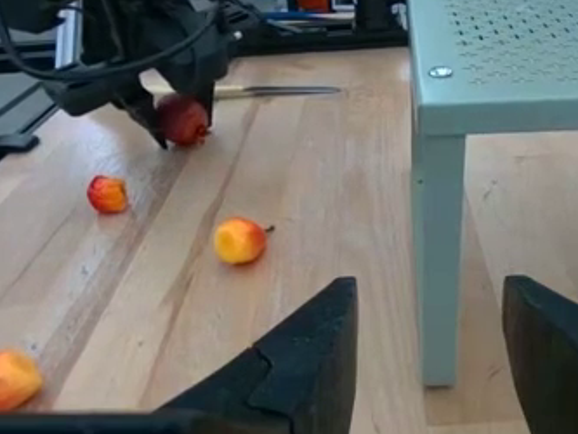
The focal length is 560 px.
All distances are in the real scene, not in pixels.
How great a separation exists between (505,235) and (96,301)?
264 millimetres

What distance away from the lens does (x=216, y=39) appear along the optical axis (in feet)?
1.465

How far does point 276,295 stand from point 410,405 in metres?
0.112

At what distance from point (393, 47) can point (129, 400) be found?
21.90 inches

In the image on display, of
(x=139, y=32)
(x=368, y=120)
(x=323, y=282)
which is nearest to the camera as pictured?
(x=323, y=282)

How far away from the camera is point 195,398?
0.214 feet

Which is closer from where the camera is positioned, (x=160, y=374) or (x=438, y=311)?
(x=438, y=311)

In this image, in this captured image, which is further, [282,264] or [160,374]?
[282,264]

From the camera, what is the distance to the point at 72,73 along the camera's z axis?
443 millimetres

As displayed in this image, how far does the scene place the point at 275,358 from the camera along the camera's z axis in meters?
0.073

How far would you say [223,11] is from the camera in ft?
1.640

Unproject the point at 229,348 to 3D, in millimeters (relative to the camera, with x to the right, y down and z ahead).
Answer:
(-31, 71, 319)

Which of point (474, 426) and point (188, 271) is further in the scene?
point (188, 271)

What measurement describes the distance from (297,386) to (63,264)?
37.6cm

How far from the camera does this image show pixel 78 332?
34.9 cm

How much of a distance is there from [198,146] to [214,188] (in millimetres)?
82

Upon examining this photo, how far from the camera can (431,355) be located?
260 mm

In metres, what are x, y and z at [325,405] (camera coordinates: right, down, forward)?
(0.005, 0.024, 0.074)

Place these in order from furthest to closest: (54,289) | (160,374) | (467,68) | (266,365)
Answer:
1. (54,289)
2. (160,374)
3. (467,68)
4. (266,365)

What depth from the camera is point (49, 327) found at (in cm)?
35.6

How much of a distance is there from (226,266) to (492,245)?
0.174 m

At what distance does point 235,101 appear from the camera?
2.045 feet

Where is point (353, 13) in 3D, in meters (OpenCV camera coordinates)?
(0.091, -0.288, 0.788)
